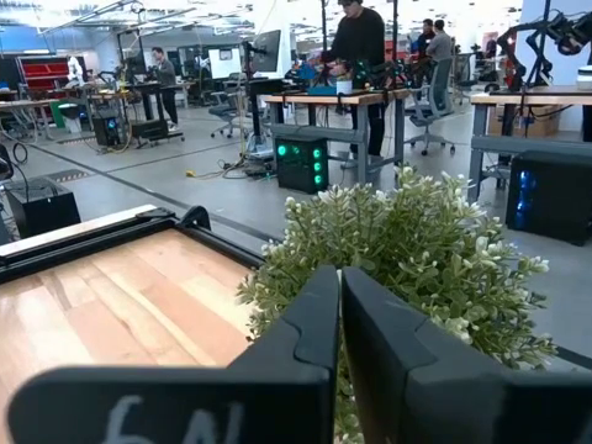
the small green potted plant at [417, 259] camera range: 21 centimetres
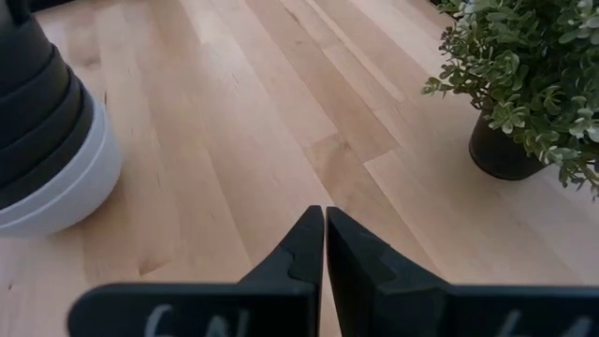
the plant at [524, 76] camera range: 18 centimetres
